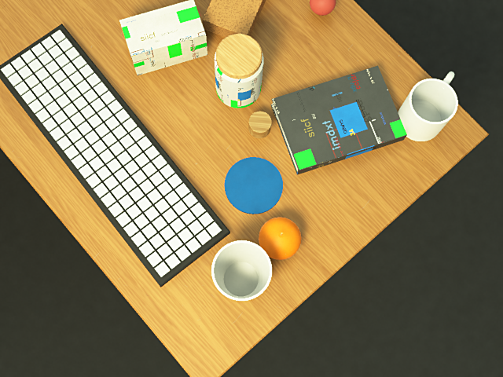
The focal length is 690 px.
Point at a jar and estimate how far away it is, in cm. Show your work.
Location: (238, 70)
Edge pixels: (214, 71), (262, 71)
Apparent span = 262 - 214 = 48 px
Actual span ≈ 6.8 cm
Distance from the camera = focal length × actual span / apparent span = 690 × 6.8 / 48 = 97.8 cm
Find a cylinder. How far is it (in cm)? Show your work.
Location: (259, 124)
Edge pixels: (260, 111), (260, 137)
Apparent span = 137 - 111 = 26 px
Actual span ≈ 4.0 cm
Distance from the camera = focal length × actual span / apparent span = 690 × 4.0 / 26 = 106.2 cm
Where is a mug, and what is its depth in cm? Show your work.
Location: (429, 107)
Edge pixels: (400, 117), (456, 100)
Apparent span = √((456 - 400)² + (117 - 100)²) = 59 px
Actual span ≈ 8.6 cm
Distance from the camera = focal length × actual span / apparent span = 690 × 8.6 / 59 = 100.6 cm
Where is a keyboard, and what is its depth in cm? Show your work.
Location: (112, 155)
Edge pixels: (29, 46), (195, 259)
Apparent span = √((195 - 29)² + (259 - 46)²) = 270 px
Actual span ≈ 43.2 cm
Distance from the camera = focal length × actual span / apparent span = 690 × 43.2 / 270 = 110.4 cm
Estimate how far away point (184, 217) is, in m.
1.025
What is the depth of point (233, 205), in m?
1.047
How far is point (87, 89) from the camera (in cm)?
107.3
